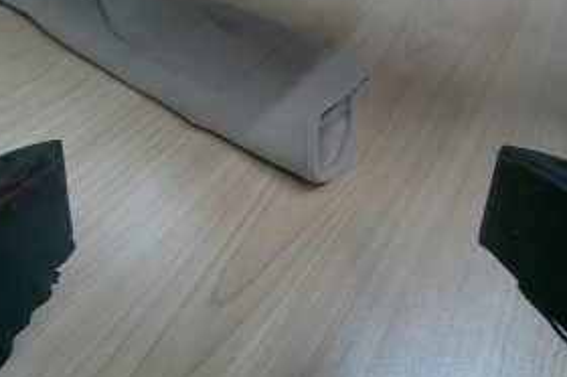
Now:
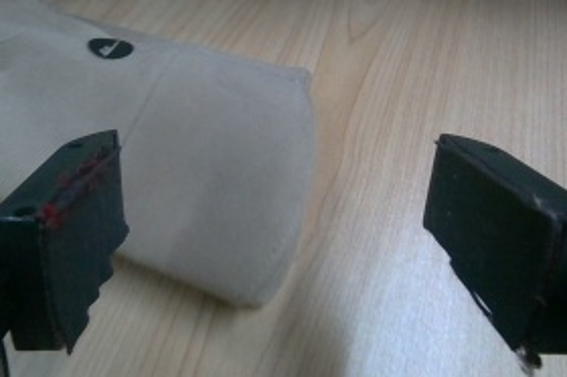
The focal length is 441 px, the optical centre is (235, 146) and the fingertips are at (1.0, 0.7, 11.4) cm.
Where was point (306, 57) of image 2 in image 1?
[371, 56]
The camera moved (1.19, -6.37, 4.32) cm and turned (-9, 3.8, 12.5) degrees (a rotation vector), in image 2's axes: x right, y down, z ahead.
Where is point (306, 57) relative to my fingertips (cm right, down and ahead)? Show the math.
Same point in image 1: (371, 56)
Lens distortion: small
Corrected for the turn = (371, 56) rotated by (9, -3.8, -12.5) degrees = (315, -42)
Parallax in y = -42 - 57 = -99 px
Pixels from centre = -42 - 146 = -188 px
Depth = (focal length * move down - pixels from centre * move ahead) / parallax = (441 * (-6.37) - (-188) * 4.32) / (-99) = (-2809.17 - (-812.16)) / (-99) = -1997.01 / (-99) = 20.2 cm
Right of the camera = (x - centre x) * depth / focal length = (306 - 235) * 20.2 / 441 = 3.3 cm
Down from the camera = (y - centre y) * depth / focal length = (57 - 146) * 20.2 / 441 = -4.1 cm
Offset = (right, down, depth) - fingertips = (3.3, -4.1, 20.2) - (1.0, 0.7, 11.4) = (2.3, -4.8, 8.8) cm
Would closing now pinch that exact spot? no
